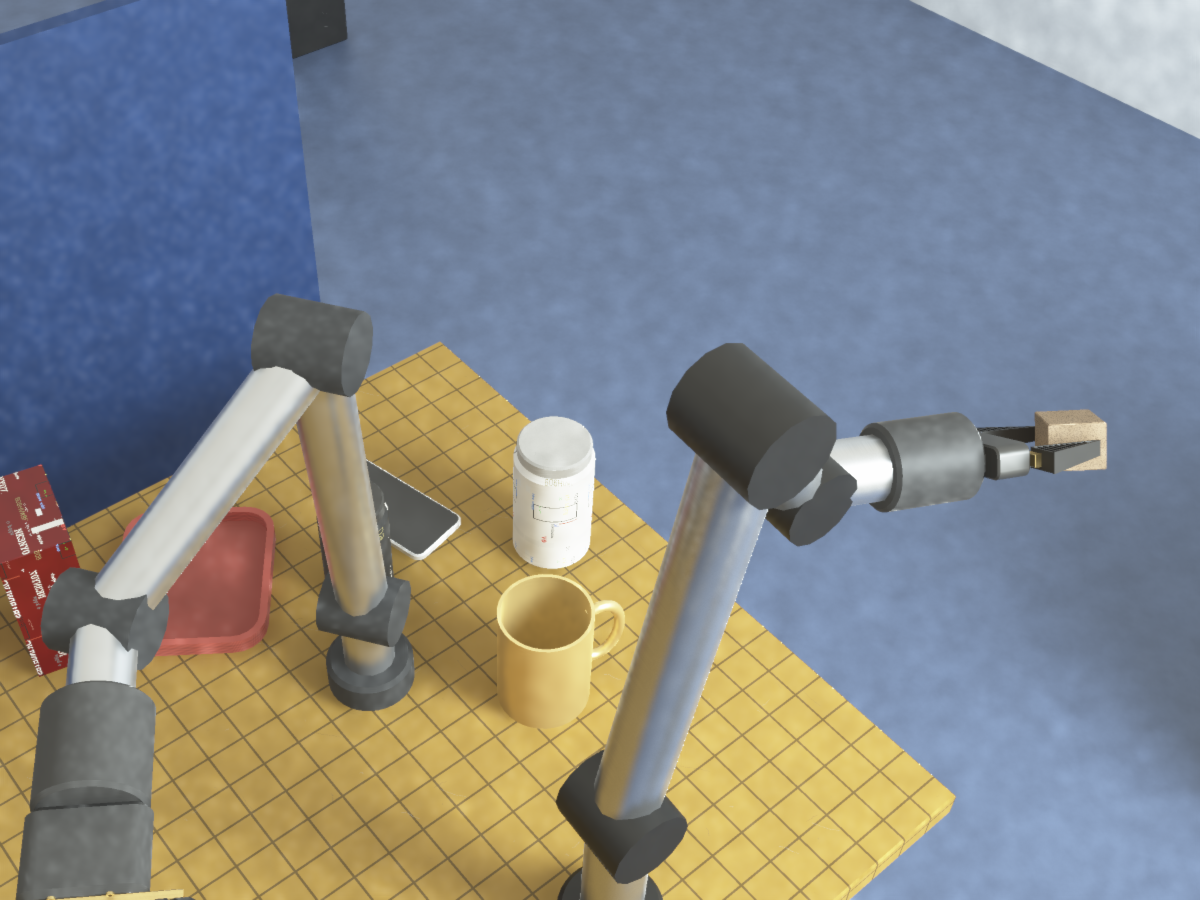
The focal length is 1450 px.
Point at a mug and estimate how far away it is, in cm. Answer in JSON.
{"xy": [548, 674], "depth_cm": 123.9}
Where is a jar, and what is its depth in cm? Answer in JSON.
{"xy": [553, 492], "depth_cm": 134.2}
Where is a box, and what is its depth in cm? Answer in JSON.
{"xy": [33, 556], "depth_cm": 121.1}
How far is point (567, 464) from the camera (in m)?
1.33
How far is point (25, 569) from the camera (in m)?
1.22
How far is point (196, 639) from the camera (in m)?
1.33
